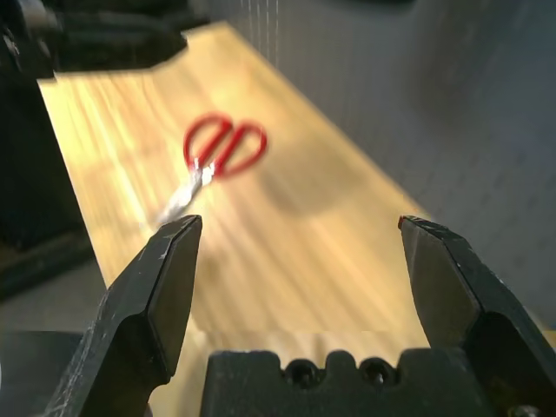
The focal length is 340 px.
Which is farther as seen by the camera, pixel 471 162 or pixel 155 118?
pixel 155 118

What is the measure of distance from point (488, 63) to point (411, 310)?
18.7 centimetres

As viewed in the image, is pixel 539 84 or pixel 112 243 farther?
pixel 112 243

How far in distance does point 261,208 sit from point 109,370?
271mm

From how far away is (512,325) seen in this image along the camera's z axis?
71 millimetres

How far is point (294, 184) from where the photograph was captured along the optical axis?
0.355 m

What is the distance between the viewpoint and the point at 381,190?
0.349 metres

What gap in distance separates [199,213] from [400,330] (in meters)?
0.204

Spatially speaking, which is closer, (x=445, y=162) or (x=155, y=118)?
(x=445, y=162)

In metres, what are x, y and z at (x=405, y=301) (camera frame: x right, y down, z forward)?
(0.107, 0.078, 0.279)

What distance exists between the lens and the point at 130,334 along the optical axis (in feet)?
0.253

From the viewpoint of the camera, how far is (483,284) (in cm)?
8.2

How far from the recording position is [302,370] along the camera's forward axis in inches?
2.38

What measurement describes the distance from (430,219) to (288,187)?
14.1 cm

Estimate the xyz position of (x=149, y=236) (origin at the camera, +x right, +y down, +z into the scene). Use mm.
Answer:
(-114, 28, 315)

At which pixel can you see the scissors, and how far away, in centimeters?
[219, 152], 38.2 centimeters

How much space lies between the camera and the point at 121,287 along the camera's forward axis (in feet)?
0.277

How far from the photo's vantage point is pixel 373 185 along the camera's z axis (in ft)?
1.160
